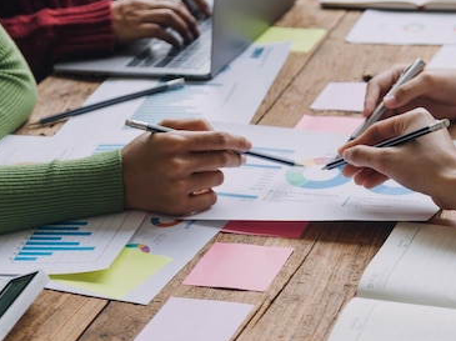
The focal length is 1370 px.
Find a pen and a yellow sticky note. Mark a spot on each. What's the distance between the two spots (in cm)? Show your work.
Pen: pixel (170, 129), depth: about 114.0 cm
Yellow sticky note: pixel (118, 274), depth: about 104.1 cm
Difference in the image plane: about 11.7 cm
Depth difference = 114.0 - 104.1 = 9.9 cm
Total distance = sqrt(difference in the image plane^2 + depth difference^2) = sqrt(11.7^2 + 9.9^2) = 15.3 cm
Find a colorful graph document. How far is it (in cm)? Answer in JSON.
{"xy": [306, 182], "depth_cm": 113.7}
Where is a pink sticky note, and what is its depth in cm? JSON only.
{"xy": [193, 326], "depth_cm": 97.5}
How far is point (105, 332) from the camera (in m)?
0.975
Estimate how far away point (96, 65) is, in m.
1.380
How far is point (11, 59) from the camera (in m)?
1.277
